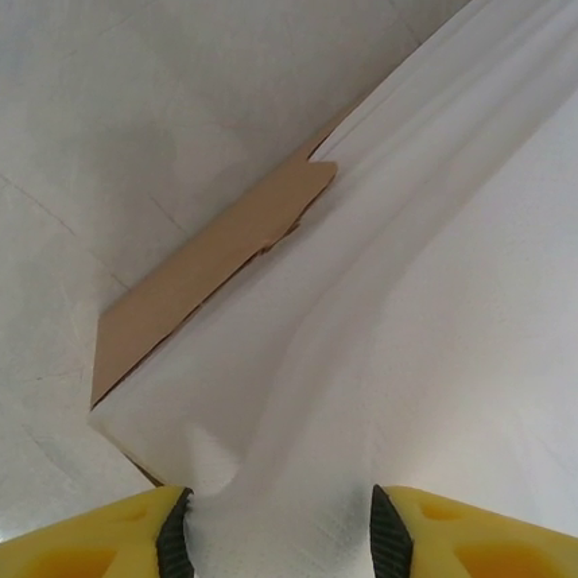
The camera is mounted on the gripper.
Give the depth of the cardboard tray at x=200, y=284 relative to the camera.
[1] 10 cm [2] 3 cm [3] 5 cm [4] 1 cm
1
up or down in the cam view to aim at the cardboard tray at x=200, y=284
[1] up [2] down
1
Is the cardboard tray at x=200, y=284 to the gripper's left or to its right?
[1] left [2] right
1
